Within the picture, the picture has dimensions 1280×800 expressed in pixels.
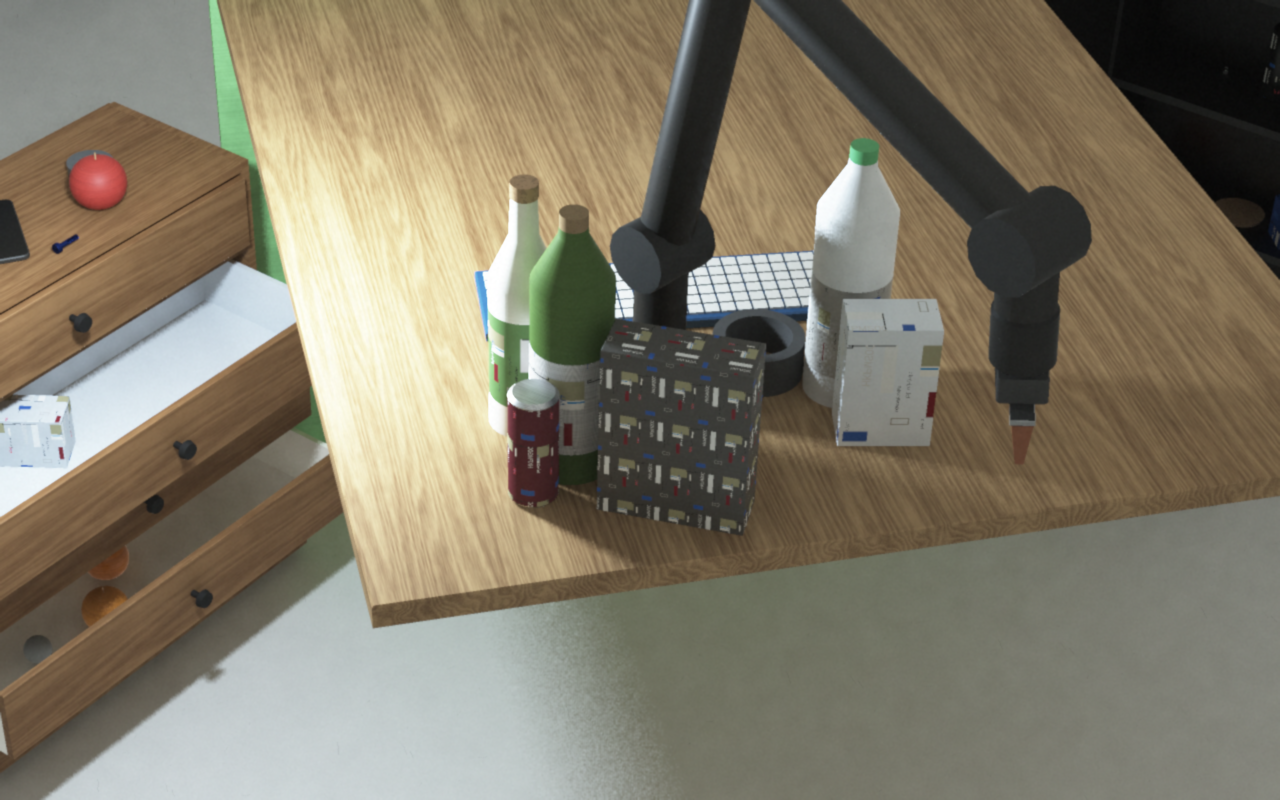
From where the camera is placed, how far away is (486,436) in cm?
260.4

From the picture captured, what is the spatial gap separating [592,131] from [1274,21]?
1.559 metres

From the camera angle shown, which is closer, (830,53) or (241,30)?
(830,53)

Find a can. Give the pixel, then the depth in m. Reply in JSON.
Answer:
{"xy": [533, 443], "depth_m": 2.452}

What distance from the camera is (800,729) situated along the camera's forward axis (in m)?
3.543

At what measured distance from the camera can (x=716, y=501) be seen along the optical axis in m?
2.462

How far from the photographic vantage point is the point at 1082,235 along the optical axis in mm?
2144

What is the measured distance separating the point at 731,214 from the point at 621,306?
0.268m

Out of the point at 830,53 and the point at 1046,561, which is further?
the point at 1046,561

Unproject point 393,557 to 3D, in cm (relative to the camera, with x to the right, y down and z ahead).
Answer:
(-25.0, 16.0, 243.7)

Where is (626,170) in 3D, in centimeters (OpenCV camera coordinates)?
(-1.7, -29.2, 306.4)

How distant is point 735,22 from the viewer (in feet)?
7.622

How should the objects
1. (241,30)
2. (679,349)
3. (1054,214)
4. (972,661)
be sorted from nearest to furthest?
(1054,214) → (679,349) → (241,30) → (972,661)

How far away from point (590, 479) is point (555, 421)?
11.6 cm

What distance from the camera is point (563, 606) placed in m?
3.748

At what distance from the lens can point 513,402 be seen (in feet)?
7.988

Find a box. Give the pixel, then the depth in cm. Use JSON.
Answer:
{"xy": [887, 372], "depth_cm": 255.2}

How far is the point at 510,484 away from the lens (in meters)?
2.501

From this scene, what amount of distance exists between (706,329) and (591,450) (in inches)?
12.60
